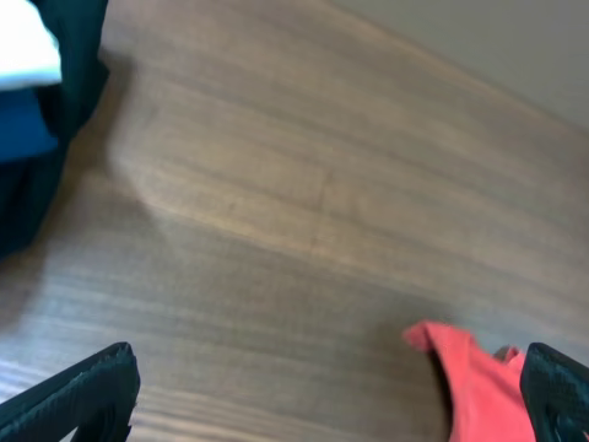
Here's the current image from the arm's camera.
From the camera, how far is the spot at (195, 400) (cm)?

It's about 26.3 cm away.

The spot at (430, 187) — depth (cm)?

Estimated at 42.8 cm.

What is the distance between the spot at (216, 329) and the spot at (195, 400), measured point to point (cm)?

About 4.7 cm, straight-line.

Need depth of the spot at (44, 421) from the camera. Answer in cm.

Roughly 7.0 cm from the viewpoint.

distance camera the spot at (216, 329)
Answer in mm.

Somewhere near 288 mm.

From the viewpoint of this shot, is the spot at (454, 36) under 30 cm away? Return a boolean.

False

